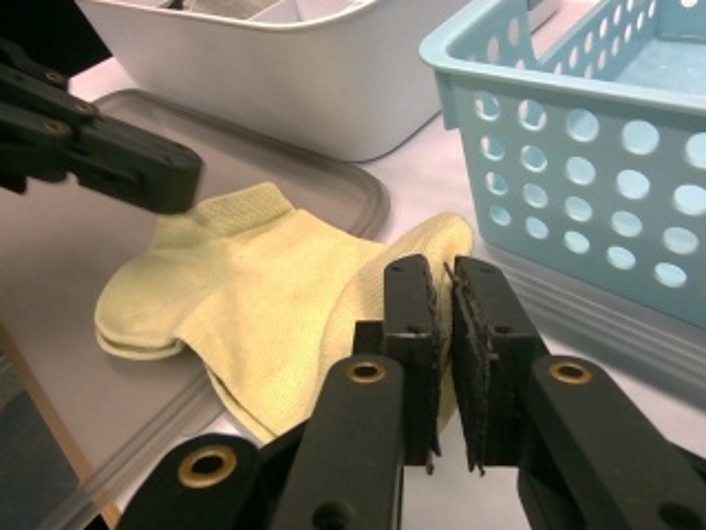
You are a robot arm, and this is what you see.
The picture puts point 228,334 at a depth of 187 millimetres.
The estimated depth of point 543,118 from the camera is 129 millimetres.
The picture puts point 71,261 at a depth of 270 millimetres.
